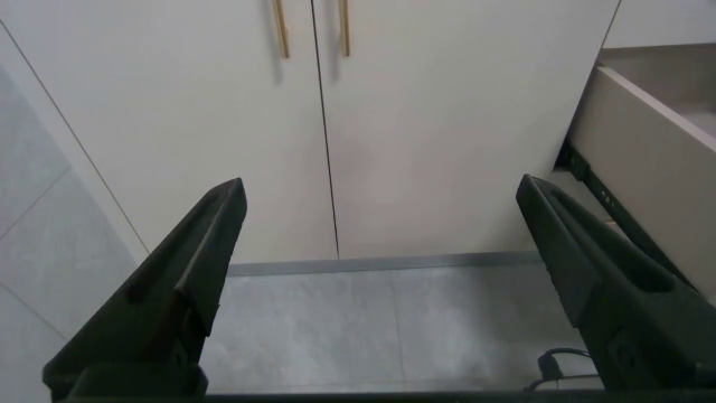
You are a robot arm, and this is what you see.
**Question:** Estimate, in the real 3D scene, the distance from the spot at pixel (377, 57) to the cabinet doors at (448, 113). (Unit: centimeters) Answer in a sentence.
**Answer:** The straight-line distance between the spot at pixel (377, 57) and the cabinet doors at (448, 113) is 14.6 cm.

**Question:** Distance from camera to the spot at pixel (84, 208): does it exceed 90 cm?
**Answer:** No

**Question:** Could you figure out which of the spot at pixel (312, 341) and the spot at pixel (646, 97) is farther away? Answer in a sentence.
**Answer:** Of the spot at pixel (312, 341) and the spot at pixel (646, 97), the one farther from the camera is the spot at pixel (312, 341).

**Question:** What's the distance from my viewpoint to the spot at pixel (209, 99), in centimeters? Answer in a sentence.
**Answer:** The distance between the lens and the spot at pixel (209, 99) is 53.4 cm.

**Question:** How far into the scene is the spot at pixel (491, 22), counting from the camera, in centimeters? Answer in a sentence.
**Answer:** The spot at pixel (491, 22) appears at a camera distance of 47.6 cm.

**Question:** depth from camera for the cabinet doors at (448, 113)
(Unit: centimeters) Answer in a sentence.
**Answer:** The range from the camera to the cabinet doors at (448, 113) is 56.8 cm.

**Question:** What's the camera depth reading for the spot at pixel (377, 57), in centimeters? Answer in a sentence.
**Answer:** Relative to the camera, the spot at pixel (377, 57) sits at a depth of 50.1 cm.

